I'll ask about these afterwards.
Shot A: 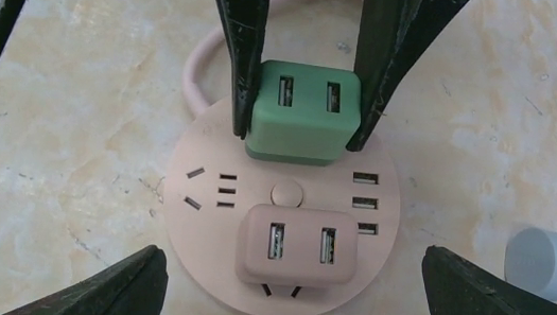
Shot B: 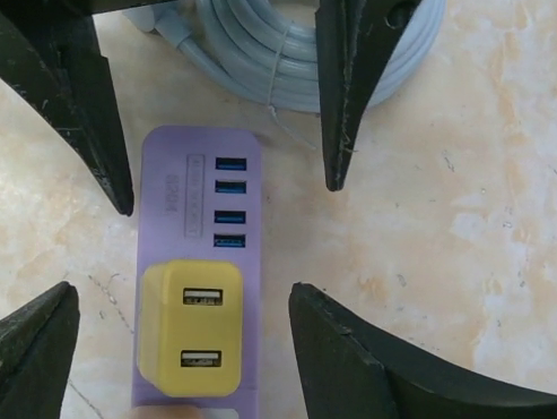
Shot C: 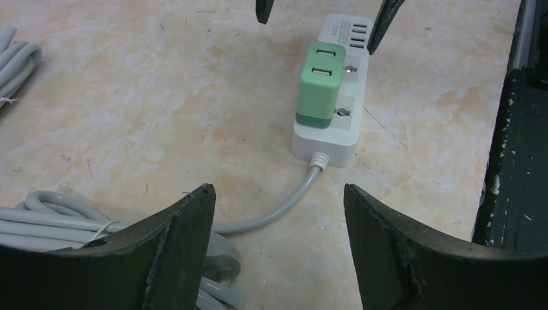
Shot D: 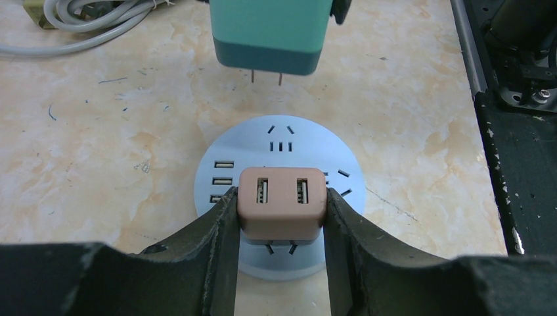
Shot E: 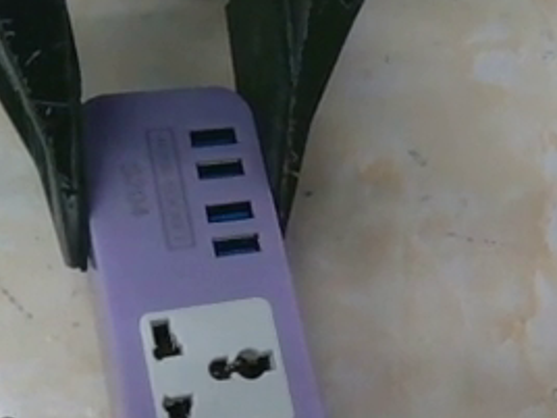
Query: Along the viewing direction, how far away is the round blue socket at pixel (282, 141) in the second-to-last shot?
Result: I'd say 19.4 centimetres.
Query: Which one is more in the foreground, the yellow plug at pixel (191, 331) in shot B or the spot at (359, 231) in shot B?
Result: Pretty sure it's the yellow plug at pixel (191, 331) in shot B.
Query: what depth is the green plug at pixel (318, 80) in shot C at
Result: It's 17.1 centimetres away.
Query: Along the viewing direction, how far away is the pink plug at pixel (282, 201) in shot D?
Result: Looks like 12.4 centimetres.
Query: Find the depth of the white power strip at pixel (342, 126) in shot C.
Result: I'd estimate 20.9 centimetres.
